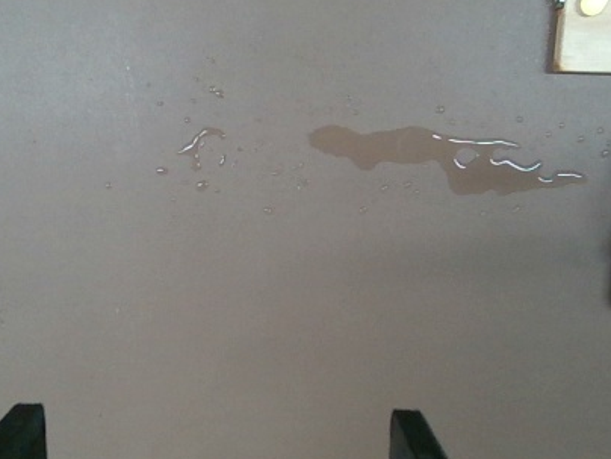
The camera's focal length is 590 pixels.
distance from the surface at (x=599, y=344) to the surface at (x=410, y=265), in cm? No need to be exact. Straight line: 22 cm.
distance from the wet spill at (x=448, y=149) to the surface at (x=492, y=82), in cm? No need to be exact. Straight line: 8 cm.
distance from the surface at (x=354, y=82) to the surface at (x=454, y=234), in cm? No need to be exact. Straight line: 18 cm.
